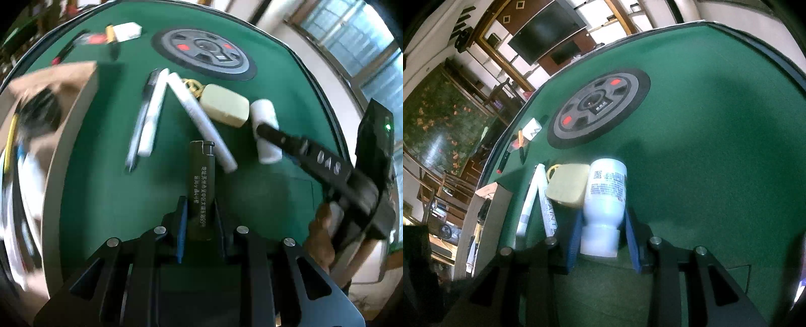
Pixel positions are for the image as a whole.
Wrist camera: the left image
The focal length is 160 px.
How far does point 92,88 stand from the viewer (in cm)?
12.5

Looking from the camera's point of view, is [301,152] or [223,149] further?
[223,149]

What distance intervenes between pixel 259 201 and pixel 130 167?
0.141 m

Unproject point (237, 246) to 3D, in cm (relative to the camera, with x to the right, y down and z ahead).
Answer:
(2.0, 4.3, 7.2)

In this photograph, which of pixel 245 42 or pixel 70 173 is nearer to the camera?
pixel 70 173

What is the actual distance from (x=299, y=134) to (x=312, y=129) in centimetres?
7.5

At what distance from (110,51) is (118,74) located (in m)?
0.076

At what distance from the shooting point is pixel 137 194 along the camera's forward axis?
0.424ft

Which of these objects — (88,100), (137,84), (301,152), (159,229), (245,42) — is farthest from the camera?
(245,42)

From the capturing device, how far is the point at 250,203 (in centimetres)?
16.2

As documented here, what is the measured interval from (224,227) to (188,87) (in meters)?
0.176

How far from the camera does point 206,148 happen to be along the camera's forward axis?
0.120 metres

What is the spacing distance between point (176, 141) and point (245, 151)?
0.084 m

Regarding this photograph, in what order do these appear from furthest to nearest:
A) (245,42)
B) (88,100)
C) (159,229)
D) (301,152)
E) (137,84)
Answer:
(245,42) → (137,84) → (88,100) → (301,152) → (159,229)

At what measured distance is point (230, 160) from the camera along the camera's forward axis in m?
0.156

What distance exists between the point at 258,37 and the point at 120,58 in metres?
0.537

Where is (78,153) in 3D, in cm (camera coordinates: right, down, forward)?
(-12.1, -1.2, 12.1)

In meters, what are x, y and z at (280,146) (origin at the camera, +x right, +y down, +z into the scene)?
(0.080, -0.018, 0.139)

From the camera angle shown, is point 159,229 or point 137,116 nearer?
point 159,229

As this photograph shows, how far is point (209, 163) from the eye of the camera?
0.118 metres

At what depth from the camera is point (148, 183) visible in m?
0.136

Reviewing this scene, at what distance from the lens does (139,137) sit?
14.1cm

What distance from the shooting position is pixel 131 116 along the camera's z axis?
15.3 cm
